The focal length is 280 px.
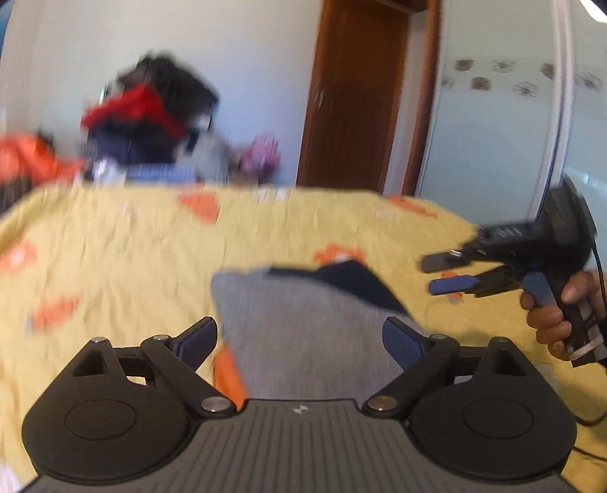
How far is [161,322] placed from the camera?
0.292 meters

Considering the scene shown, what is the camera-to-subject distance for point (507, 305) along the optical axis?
40.1 centimetres

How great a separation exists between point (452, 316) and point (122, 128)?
1691 millimetres

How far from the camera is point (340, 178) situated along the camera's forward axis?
2.548 m

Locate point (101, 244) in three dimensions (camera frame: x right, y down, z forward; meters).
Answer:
(-0.339, -0.013, 0.399)

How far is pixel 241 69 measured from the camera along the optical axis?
6.289 ft

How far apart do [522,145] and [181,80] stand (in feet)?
6.463

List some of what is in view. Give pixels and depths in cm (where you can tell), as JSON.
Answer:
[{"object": "small grey knit garment", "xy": [303, 333], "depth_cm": 26.3}, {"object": "glass wardrobe panel", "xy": [493, 113]}, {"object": "navy panel", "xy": [357, 282], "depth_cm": 35.4}, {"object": "yellow flowered bedsheet", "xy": [114, 258], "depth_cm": 37.6}, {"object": "brown wooden door", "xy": [353, 94], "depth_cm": 221.0}]

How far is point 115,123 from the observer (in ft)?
4.069

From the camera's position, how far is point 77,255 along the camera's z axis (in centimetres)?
36.0

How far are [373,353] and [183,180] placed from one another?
770mm

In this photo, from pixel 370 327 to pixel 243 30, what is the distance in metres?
2.446

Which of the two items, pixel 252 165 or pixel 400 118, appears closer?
pixel 252 165

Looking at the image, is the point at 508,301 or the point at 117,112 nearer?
the point at 508,301

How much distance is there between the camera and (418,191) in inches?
58.64

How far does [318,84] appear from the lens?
2.088 m

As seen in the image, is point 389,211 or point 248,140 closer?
point 389,211

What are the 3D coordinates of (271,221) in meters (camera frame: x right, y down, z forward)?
(-0.059, -0.063, 0.580)
